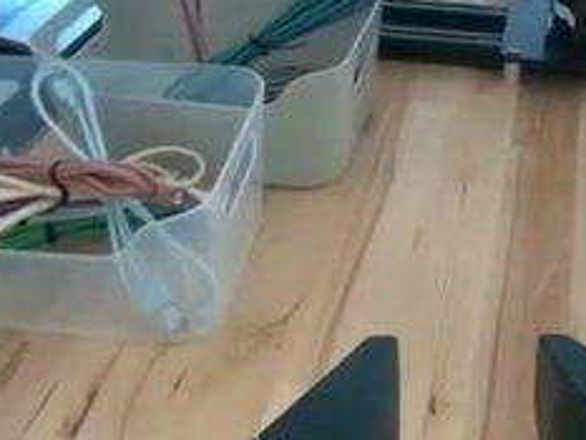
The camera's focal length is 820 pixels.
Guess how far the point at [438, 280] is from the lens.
Estimated at 42.4 cm.
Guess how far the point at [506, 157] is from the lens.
Estimated at 50.7 cm.
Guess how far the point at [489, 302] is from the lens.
Estimated at 40.7 cm.
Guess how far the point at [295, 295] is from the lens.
Estimated at 42.5 cm.
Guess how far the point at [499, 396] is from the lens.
Estimated at 36.0 cm.
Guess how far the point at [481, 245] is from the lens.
Estimated at 44.3 cm.
